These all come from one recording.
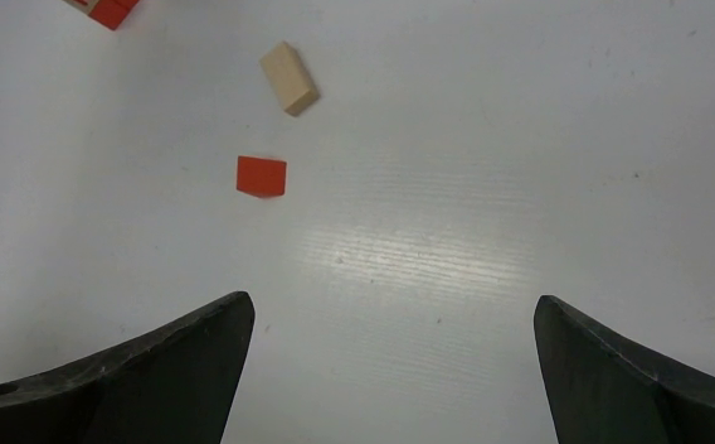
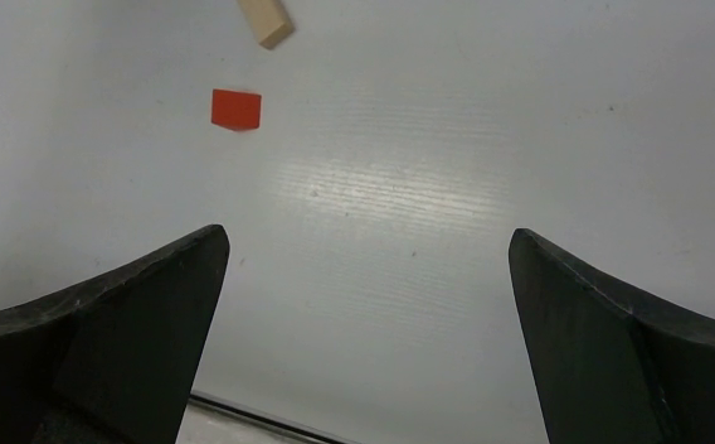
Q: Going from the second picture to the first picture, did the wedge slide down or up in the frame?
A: down
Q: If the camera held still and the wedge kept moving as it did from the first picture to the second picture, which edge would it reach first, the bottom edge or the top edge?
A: the top edge
